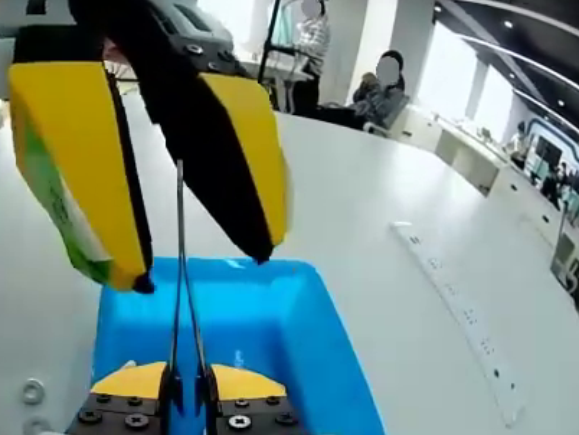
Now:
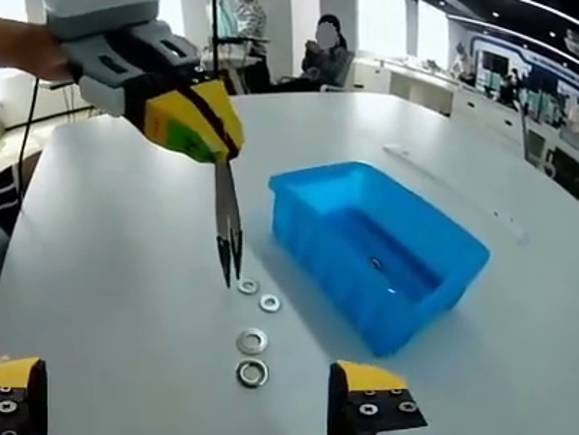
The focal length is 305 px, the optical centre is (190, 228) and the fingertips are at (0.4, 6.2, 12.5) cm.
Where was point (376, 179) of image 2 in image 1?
[315, 293]
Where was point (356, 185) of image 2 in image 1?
[289, 294]
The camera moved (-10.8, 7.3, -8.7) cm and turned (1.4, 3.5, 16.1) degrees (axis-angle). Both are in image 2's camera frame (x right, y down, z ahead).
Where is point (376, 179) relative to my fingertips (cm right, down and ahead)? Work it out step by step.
Same point in image 1: (315, 293)
Lens distortion: too large to triangulate
Estimated depth: about 25.5 cm
Right of the camera: about 18.2 cm
Down from the camera: about -4.8 cm
Offset = (right, down, depth) - fingertips = (18.2, -4.8, 25.5) - (0.4, 6.2, 12.5) = (17.8, -11.0, 13.0) cm
Would the fingertips close on that exact spot? no
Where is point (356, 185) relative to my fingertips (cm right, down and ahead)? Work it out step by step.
Same point in image 1: (289, 294)
Lens distortion: too large to triangulate
Estimated depth: about 27.6 cm
Right of the camera: about 17.0 cm
Down from the camera: about -4.5 cm
Offset = (right, down, depth) - fingertips = (17.0, -4.5, 27.6) - (0.4, 6.2, 12.5) = (16.6, -10.7, 15.1) cm
Would the fingertips close on that exact spot? no
